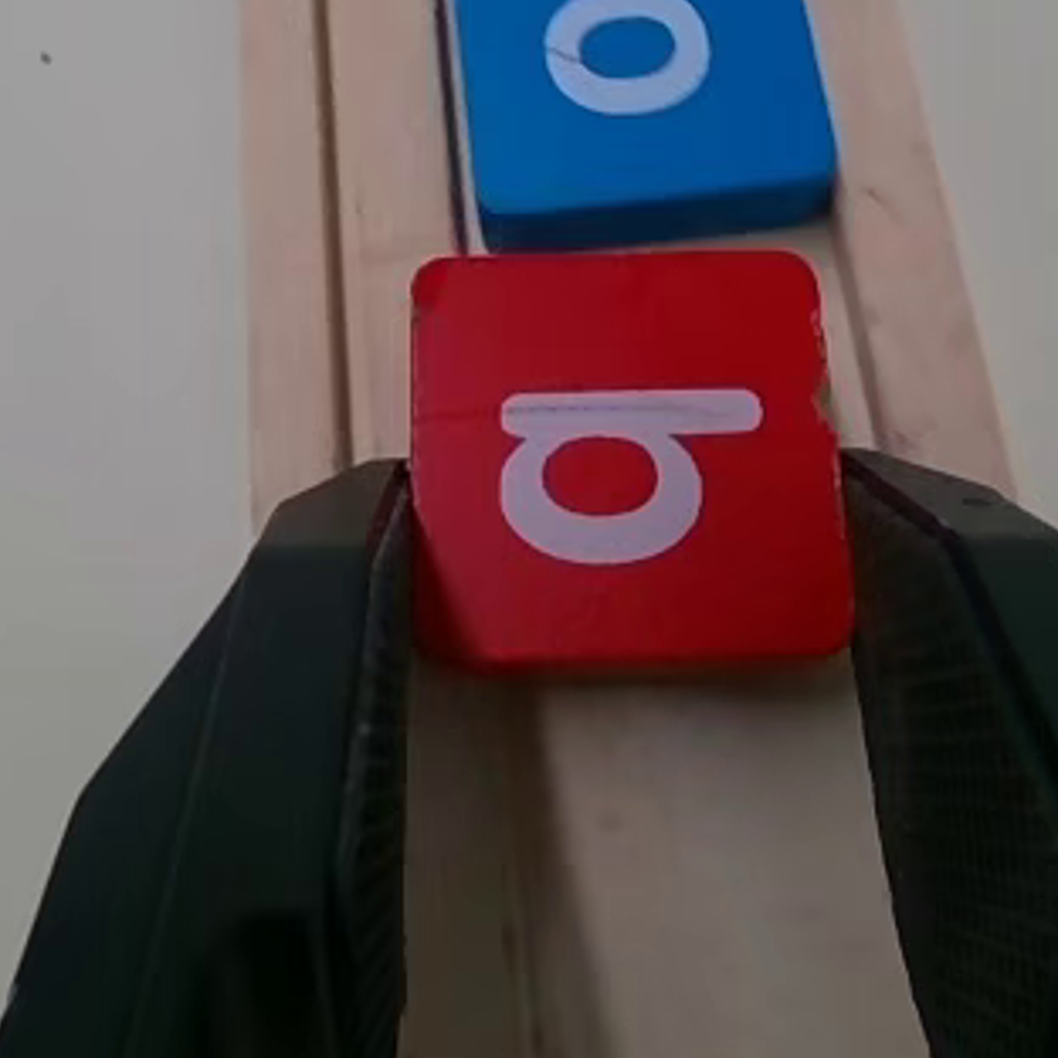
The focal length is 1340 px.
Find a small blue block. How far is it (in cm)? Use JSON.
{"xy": [632, 35], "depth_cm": 11.6}
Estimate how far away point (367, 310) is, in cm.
11.7
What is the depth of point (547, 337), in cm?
10.1
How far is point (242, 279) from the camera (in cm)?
12.7
